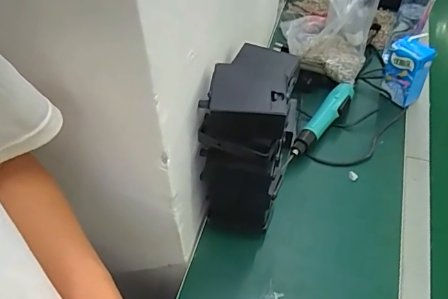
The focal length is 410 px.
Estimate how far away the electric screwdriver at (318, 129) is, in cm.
73.5
